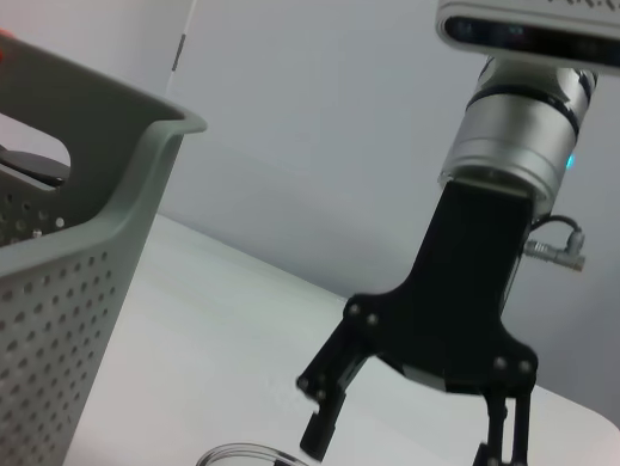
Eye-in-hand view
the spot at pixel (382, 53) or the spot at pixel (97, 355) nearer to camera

The spot at pixel (97, 355).

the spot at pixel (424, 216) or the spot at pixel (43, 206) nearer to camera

The spot at pixel (43, 206).

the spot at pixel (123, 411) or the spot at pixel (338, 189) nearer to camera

The spot at pixel (123, 411).

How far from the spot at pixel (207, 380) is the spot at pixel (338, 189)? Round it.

Around 0.35 meters.

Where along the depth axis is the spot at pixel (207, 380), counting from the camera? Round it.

Around 0.51 meters.

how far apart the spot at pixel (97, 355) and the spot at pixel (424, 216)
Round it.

Around 0.54 meters.

